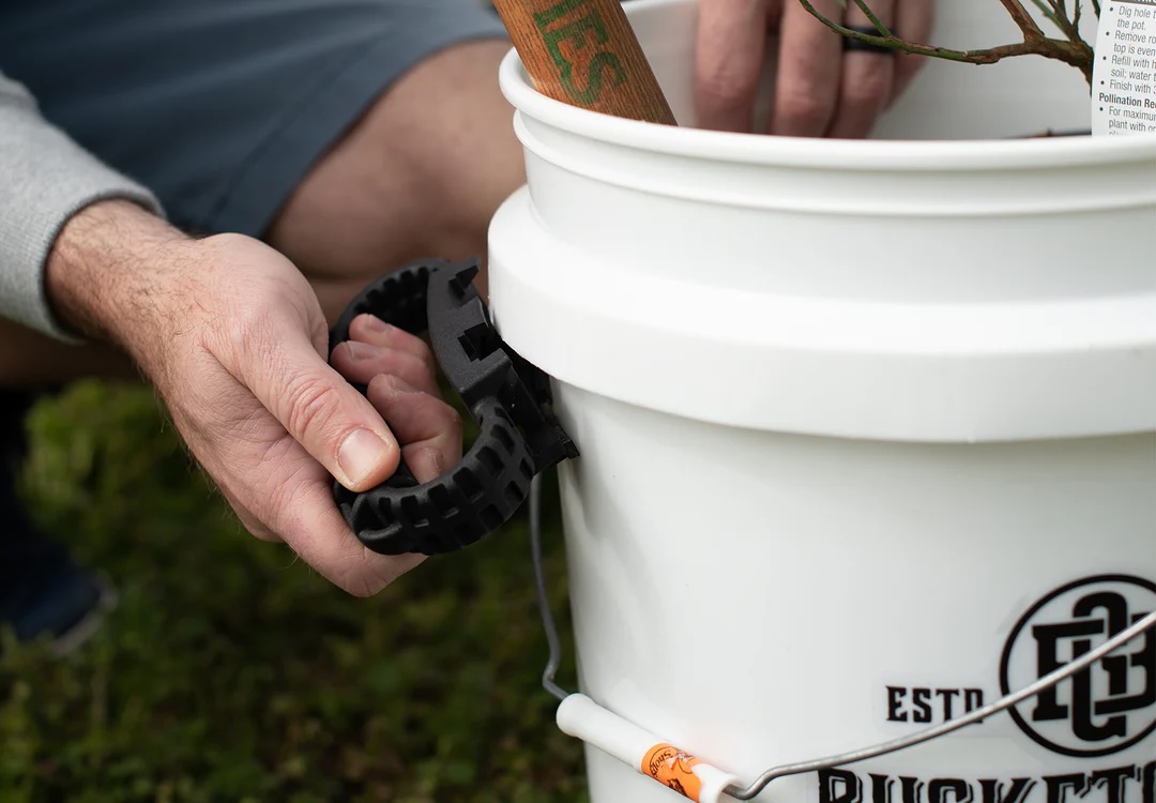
Judging from the image, how far is the spot at (1099, 459) from the black rubber bucket grip at (485, 397)? Answer: Best guess: 234 mm.
Is the spot at (187, 40) nearer the camera than the black rubber bucket grip at (485, 397), or is it the reverse? Answer: The black rubber bucket grip at (485, 397) is the nearer one.
Guess how far the spot at (993, 176) is from the lens. Answer: 661 mm, roughly.
Can you tell how far the spot at (379, 86) is from the camera? Answer: 1122 mm or so.
Compute the depth of the spot at (1099, 459) in camera coordinates. Answer: The spot at (1099, 459) sits about 691 mm away.
